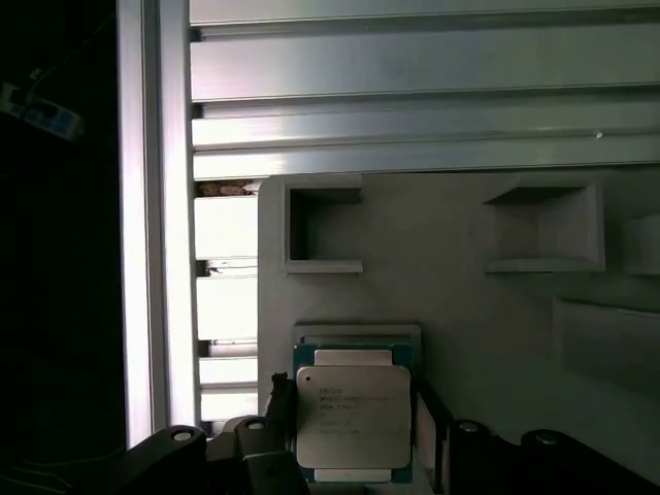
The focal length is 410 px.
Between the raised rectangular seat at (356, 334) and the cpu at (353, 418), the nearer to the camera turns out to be the cpu.
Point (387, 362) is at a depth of 156 millimeters.
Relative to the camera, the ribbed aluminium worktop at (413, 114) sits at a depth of 204 millimeters.
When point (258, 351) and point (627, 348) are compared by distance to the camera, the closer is point (627, 348).
